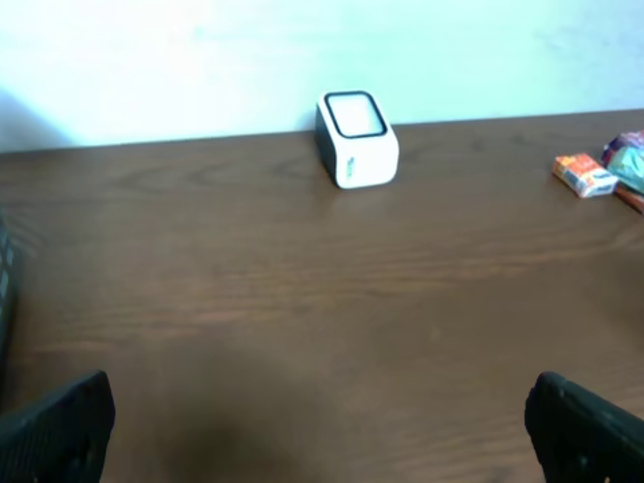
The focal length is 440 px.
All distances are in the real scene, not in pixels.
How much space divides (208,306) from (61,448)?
0.354m

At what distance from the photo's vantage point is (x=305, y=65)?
641 mm

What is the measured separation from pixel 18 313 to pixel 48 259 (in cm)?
7.2

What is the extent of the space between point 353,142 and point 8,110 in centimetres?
45.8

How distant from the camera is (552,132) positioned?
78.3cm

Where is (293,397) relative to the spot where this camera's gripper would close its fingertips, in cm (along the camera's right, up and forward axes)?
(-2.2, -9.8, 27.0)

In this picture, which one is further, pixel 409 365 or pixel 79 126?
pixel 79 126

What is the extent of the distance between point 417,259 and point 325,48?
0.344 meters

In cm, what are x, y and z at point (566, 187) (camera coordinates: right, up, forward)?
(36.5, 8.1, 65.1)

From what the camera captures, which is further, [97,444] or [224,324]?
[224,324]

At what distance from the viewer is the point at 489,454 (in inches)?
13.58

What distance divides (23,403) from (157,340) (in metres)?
0.110

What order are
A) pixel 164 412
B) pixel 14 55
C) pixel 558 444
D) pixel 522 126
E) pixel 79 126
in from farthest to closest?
pixel 522 126
pixel 79 126
pixel 14 55
pixel 164 412
pixel 558 444

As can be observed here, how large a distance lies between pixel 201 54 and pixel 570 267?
1.793 ft

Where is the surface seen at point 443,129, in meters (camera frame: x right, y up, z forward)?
(0.210, 0.194, 0.755)

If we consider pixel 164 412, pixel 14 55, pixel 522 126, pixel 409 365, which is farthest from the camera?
pixel 522 126

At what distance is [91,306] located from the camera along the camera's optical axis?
0.415m

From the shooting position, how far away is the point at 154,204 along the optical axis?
0.537 m

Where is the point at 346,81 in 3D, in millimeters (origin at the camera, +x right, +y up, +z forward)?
(38, 249, 677)

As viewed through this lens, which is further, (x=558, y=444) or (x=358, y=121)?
(x=358, y=121)

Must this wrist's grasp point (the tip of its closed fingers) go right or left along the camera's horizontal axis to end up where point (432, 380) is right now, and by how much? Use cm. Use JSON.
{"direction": "right", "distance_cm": 10.1}

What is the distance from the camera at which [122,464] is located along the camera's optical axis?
314 millimetres

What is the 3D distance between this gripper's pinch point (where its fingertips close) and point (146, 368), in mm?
324

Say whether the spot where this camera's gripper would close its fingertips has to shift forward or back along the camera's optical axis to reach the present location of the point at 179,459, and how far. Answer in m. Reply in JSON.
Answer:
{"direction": "forward", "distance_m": 0.224}

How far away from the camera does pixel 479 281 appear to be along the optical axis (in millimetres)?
487

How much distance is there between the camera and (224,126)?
0.670m

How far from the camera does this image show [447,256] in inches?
20.21
